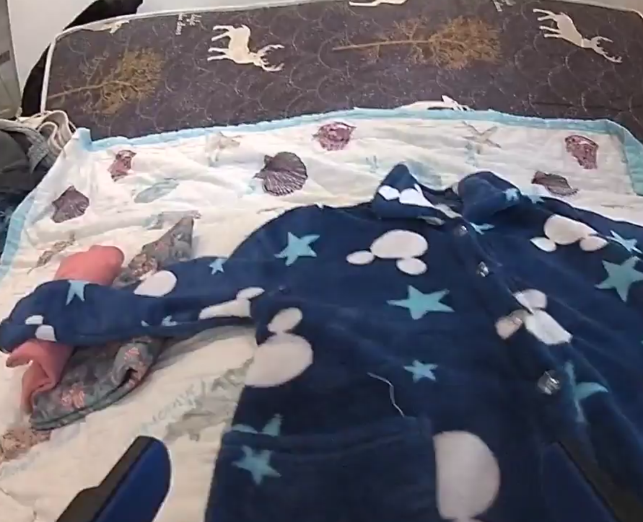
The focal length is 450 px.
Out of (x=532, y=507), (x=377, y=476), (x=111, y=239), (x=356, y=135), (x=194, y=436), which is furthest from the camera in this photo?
(x=356, y=135)

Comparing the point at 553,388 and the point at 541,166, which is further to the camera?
the point at 541,166

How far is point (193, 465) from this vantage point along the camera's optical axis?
0.266 metres

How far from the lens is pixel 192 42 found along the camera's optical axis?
1.138 metres

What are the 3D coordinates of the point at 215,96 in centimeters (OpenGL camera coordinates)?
(-27.6, 42.9, -108.0)

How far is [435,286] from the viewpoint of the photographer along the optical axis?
0.384m

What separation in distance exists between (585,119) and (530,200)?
0.625m

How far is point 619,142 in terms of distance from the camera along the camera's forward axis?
2.814 ft

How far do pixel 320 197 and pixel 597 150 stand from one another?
641 millimetres

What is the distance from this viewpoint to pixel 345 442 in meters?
0.237

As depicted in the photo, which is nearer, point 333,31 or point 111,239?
point 111,239

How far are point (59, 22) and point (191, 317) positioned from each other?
1495 millimetres

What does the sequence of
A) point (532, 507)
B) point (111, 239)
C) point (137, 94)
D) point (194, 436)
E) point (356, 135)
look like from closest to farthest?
point (532, 507) → point (194, 436) → point (111, 239) → point (356, 135) → point (137, 94)

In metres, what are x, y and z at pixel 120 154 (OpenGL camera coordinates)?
(-0.496, 0.274, -1.007)

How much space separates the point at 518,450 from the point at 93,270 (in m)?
0.564

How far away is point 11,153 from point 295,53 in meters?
0.767

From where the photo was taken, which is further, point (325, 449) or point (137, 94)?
point (137, 94)

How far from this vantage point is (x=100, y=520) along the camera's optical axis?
0.230 ft

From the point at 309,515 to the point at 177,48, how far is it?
126.4cm

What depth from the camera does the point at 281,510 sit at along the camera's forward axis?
0.198m

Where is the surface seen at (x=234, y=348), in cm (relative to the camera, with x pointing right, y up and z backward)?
(-7.5, -7.4, -37.4)

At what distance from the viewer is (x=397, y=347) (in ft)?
1.015

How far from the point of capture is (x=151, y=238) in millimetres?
698
